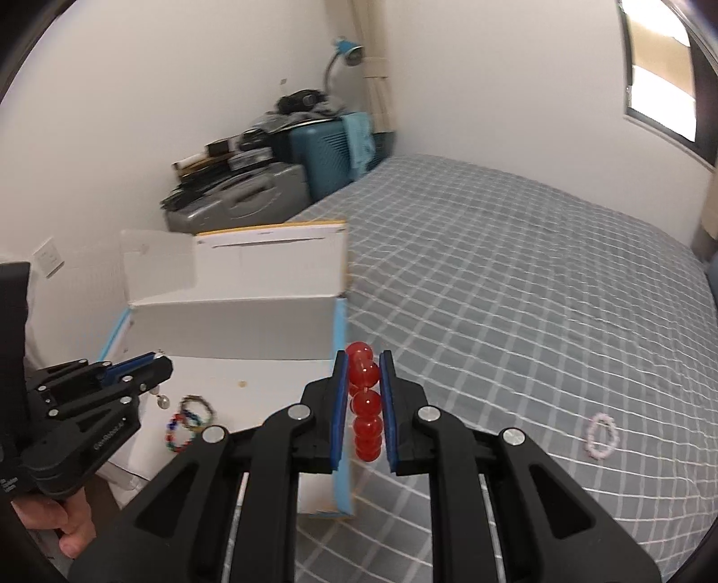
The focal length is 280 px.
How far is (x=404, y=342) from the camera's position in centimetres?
41.7

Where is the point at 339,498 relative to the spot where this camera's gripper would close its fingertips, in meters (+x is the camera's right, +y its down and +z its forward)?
(-0.020, 0.110, 0.026)

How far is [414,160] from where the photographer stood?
1035 mm

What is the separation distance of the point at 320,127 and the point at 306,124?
2.33 inches

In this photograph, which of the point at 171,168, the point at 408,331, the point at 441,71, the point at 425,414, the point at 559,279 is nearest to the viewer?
the point at 425,414

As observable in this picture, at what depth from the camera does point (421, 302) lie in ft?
1.602

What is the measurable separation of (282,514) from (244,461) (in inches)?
1.07

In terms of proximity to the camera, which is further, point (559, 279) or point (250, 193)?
point (250, 193)

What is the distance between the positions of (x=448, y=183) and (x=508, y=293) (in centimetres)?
54.8

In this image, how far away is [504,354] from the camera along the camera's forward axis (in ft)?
1.261

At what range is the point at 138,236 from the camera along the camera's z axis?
334 millimetres

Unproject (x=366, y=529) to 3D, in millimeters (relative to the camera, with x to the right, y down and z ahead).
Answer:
(0, 248, 209)

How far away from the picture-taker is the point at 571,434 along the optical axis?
26.0cm

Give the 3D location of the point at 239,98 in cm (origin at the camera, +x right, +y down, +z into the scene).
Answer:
(-45.8, -69.8, 73.9)

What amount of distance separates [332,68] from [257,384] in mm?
1301

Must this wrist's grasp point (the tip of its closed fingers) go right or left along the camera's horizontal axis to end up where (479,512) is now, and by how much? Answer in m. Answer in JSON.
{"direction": "right", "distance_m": 0.022}

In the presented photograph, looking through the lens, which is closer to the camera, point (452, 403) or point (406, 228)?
point (452, 403)

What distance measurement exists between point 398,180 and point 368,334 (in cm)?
70.7

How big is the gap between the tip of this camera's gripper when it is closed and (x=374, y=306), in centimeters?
35.5

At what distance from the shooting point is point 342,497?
0.510ft

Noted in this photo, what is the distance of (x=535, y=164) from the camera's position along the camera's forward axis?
83.2cm

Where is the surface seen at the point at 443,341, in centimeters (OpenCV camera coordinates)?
(12.0, 7.8, 41.4)

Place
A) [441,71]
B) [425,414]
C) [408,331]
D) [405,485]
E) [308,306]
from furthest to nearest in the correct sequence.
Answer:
[441,71] > [408,331] > [308,306] > [405,485] > [425,414]

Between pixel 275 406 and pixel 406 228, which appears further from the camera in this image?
pixel 406 228

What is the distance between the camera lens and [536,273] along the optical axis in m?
0.548

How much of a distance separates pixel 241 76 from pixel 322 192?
0.568 meters

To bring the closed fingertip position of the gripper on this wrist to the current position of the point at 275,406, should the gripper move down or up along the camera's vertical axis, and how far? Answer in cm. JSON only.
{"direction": "down", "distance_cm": 11.4}
